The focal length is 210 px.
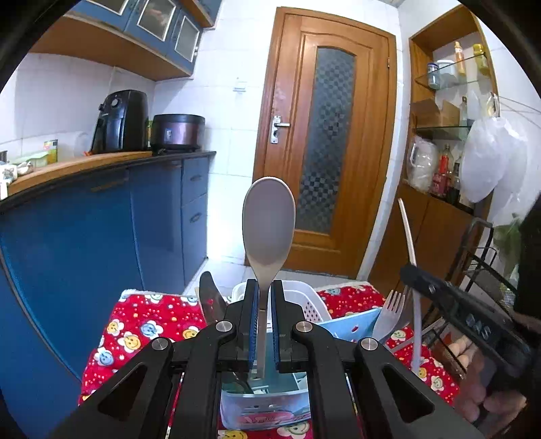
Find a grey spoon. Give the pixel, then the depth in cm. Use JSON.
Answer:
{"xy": [269, 223], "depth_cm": 11.4}

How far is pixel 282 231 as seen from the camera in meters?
0.115

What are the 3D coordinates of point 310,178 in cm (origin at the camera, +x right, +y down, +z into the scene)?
(28.2, -33.6, 128.4)

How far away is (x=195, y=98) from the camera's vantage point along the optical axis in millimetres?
1118

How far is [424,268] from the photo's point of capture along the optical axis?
77.8cm

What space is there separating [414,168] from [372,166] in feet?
1.027

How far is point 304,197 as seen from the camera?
1331 millimetres

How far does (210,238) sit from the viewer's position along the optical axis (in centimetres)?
148.6

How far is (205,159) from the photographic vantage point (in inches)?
46.84

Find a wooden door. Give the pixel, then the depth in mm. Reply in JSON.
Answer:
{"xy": [328, 149], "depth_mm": 1202}

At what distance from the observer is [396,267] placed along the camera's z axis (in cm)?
102.6

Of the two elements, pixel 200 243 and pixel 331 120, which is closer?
pixel 331 120

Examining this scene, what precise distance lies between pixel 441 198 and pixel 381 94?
2.586ft

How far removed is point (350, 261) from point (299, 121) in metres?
1.039

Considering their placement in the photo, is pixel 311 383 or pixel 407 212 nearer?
pixel 311 383

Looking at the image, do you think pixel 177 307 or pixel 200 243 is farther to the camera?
pixel 200 243

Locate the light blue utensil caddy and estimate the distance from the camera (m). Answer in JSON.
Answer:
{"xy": [352, 326], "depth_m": 0.202}

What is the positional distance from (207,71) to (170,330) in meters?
1.452

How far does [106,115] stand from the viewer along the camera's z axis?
0.562 m

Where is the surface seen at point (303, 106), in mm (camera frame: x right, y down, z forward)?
(224, -769, 1107)
